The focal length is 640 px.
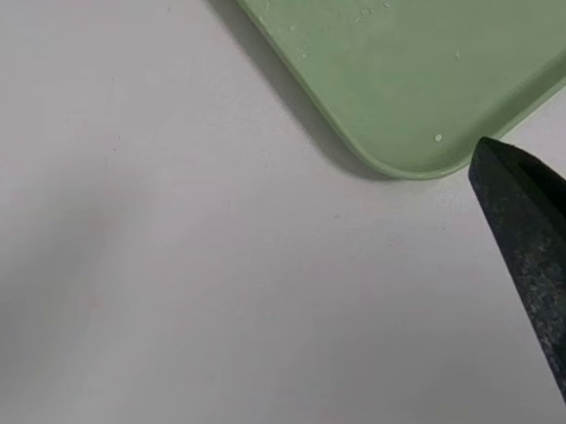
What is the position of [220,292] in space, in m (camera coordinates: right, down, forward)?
(-0.025, 0.032, 0.253)

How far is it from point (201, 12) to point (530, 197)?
0.175 meters

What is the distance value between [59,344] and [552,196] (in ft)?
0.624

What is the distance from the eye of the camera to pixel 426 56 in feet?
0.874

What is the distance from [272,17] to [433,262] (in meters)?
0.118

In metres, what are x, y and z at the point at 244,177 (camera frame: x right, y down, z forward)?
(-0.016, -0.014, 0.254)

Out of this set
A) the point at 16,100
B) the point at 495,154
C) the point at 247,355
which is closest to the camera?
the point at 495,154

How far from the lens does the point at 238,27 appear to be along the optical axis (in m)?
0.252

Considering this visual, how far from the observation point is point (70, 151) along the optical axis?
0.239m

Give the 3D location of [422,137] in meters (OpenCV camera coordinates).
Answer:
(0.055, -0.030, 0.267)

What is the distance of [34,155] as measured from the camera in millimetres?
235

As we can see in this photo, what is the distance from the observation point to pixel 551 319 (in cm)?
10.5

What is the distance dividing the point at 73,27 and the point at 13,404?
148 mm

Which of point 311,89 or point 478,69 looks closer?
point 311,89

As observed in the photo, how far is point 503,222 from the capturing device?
4.70 inches

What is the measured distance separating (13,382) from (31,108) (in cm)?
10.6

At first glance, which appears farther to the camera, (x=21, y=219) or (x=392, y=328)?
(x=392, y=328)

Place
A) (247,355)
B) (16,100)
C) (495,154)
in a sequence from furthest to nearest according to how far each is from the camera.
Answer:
(247,355), (16,100), (495,154)

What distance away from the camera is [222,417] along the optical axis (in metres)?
0.254

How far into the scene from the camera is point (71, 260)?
24.0 cm

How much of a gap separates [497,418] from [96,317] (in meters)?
0.167

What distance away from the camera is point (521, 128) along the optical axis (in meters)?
0.279
